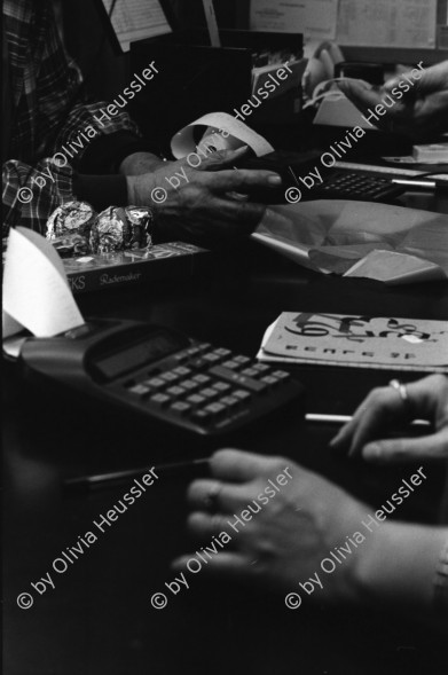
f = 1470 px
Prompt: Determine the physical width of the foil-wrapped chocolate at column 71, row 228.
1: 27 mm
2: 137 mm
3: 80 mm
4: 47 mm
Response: 4

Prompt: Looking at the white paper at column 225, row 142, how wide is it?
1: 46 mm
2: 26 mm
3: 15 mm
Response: 1

